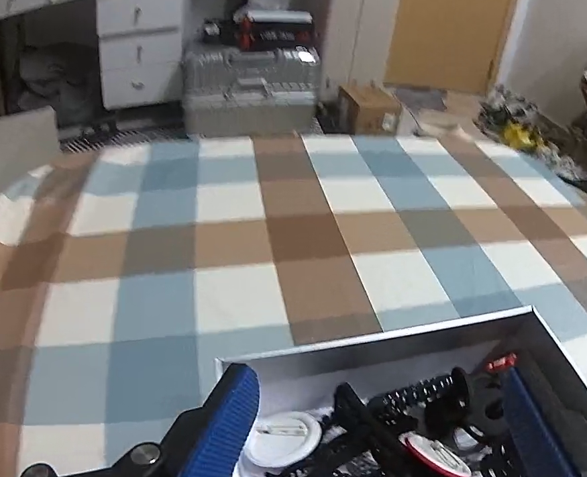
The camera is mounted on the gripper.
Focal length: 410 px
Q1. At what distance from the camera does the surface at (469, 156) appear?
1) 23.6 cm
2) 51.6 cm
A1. 2) 51.6 cm

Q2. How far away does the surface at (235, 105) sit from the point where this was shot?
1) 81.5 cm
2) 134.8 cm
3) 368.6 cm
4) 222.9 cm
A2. 2) 134.8 cm

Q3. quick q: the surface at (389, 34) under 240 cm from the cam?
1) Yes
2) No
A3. 1) Yes

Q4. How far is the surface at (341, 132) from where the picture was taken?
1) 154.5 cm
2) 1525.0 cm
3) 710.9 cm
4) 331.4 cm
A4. 1) 154.5 cm

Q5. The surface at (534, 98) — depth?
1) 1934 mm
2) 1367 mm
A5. 1) 1934 mm

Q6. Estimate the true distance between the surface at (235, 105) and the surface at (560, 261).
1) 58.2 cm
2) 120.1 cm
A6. 2) 120.1 cm

